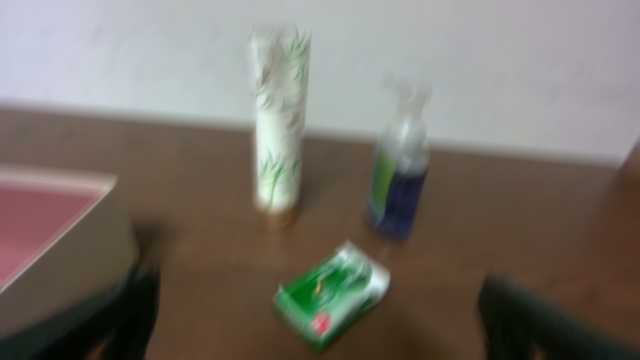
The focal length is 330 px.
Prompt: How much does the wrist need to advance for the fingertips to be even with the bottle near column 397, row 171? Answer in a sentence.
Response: To be level with the bottle near column 397, row 171, the gripper must still advance 9.2 inches.

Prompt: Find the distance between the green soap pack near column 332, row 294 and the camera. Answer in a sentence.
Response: The scene depth at the green soap pack near column 332, row 294 is 10.4 inches.

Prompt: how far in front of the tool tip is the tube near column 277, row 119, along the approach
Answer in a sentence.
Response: The forward distance from the fingertips along the gripper's pointing direction to the tube near column 277, row 119 is 9.3 inches.

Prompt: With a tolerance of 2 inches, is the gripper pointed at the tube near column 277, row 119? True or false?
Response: true

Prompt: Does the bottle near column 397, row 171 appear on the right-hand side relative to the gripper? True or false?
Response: true

